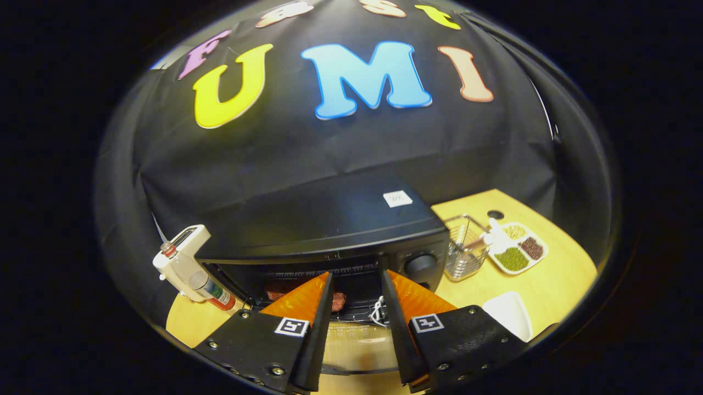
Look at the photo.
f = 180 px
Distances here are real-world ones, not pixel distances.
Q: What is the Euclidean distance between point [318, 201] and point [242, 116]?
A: Just about 380 millimetres.
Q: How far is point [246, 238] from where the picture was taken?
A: Roughly 199 millimetres from the viewpoint.
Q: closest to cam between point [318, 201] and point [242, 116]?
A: Looks like point [318, 201].
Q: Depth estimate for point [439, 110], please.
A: Approximately 416 millimetres.
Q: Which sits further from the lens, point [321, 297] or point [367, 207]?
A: Point [367, 207] is deeper.
